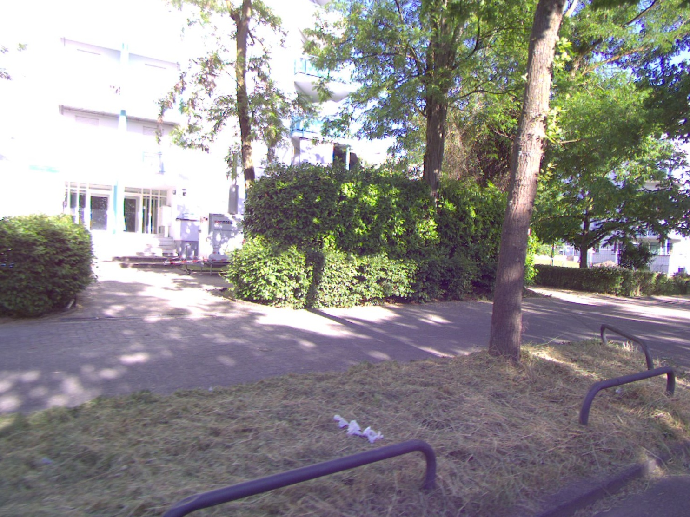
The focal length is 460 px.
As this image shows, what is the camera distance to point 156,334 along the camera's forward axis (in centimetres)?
615

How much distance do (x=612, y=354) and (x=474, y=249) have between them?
22.1 feet

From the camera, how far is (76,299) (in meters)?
8.22

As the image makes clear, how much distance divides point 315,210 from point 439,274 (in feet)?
16.6

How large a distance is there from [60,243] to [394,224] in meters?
7.01

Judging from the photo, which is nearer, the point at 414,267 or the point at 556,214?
the point at 414,267

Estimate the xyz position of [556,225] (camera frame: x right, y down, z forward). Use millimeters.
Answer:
(12003, -1812, 27069)

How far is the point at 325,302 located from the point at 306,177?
2769 millimetres

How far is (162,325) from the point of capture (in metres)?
6.71

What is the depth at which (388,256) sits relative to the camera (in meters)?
10.5

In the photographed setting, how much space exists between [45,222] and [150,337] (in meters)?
2.57

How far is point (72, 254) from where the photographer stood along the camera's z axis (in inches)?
280

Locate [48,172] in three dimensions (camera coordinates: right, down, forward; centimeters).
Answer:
(-848, -237, 1256)

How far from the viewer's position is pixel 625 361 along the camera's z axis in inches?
238

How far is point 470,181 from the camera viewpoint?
13747 mm

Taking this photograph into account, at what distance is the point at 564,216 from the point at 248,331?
819 inches

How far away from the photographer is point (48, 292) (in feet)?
22.9

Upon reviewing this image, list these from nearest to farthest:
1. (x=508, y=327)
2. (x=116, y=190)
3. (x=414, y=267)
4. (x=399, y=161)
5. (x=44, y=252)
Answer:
(x=508, y=327)
(x=44, y=252)
(x=414, y=267)
(x=399, y=161)
(x=116, y=190)

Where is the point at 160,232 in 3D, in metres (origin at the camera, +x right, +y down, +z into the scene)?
(-8.92, -1.18, 21.53)

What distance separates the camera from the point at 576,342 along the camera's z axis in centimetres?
711

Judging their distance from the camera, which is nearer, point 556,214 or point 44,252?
point 44,252

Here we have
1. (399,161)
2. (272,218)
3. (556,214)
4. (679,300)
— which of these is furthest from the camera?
(556,214)

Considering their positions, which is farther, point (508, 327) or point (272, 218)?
point (272, 218)
